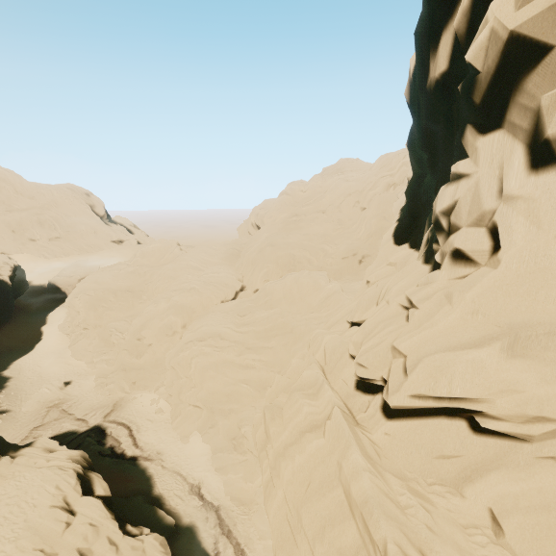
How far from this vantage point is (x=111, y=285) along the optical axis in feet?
151

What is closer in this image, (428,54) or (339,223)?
(428,54)

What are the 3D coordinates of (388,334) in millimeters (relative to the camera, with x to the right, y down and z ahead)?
(3064, 1572, 8501)

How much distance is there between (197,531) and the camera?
845 inches

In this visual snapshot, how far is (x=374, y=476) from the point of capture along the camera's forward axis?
6.84 m

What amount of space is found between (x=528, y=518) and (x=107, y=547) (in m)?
20.0

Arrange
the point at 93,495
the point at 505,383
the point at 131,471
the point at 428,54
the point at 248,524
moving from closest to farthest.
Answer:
the point at 505,383 < the point at 428,54 < the point at 93,495 < the point at 248,524 < the point at 131,471

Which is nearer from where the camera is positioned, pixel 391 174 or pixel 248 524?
pixel 248 524

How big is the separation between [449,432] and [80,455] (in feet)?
85.8

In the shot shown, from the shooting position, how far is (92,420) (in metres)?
32.8

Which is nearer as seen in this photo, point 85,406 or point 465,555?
point 465,555

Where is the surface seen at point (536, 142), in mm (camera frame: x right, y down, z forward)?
(4950, -2581, 5937)

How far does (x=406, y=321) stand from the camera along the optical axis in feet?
28.3

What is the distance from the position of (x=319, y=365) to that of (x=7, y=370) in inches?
2004

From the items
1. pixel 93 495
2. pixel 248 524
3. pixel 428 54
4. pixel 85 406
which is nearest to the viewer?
pixel 428 54

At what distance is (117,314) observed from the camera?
43792 mm

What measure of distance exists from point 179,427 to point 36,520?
14998mm

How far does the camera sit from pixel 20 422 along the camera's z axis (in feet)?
107

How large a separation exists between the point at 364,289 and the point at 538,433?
31.4 ft

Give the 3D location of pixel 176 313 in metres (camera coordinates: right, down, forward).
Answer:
(-11.96, 4.19, 36.30)

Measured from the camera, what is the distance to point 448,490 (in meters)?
7.30

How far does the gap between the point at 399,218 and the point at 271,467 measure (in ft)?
44.6

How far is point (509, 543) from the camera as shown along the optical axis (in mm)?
6156
